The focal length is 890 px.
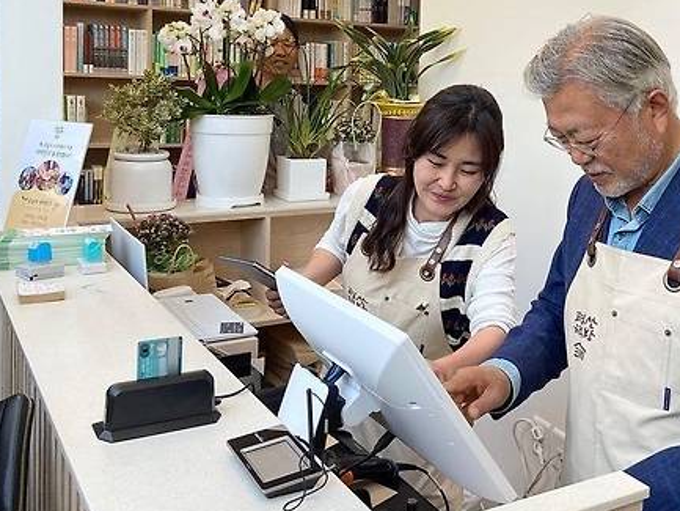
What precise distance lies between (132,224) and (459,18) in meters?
1.30

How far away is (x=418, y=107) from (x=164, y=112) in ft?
3.00

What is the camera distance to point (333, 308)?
1127 millimetres

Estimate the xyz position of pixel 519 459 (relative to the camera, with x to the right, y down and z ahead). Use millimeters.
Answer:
(594, 678, 2923)

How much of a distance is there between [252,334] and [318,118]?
972 millimetres

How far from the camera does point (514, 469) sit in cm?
296

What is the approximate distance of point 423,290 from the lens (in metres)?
1.99

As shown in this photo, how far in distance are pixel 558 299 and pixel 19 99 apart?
4.67 ft

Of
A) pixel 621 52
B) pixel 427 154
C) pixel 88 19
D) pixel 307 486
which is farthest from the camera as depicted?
pixel 88 19

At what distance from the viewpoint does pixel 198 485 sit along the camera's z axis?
42.0 inches

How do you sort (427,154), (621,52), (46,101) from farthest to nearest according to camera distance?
(46,101)
(427,154)
(621,52)

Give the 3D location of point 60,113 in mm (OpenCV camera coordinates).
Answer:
(-708, -360, 2321)

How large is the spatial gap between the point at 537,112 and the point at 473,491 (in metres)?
1.82

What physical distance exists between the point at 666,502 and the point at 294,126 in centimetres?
208

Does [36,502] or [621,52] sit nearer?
[621,52]

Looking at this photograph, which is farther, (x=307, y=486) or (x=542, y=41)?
(x=542, y=41)

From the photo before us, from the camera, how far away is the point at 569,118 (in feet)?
4.33

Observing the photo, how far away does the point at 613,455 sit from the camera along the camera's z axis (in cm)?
144

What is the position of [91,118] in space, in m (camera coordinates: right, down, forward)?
(-1.39, -0.77, 5.13)

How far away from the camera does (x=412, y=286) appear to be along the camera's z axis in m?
2.01

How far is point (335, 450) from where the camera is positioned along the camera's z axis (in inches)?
55.0

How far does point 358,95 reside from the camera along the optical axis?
188 inches

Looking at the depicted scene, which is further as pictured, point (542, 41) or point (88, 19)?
point (88, 19)
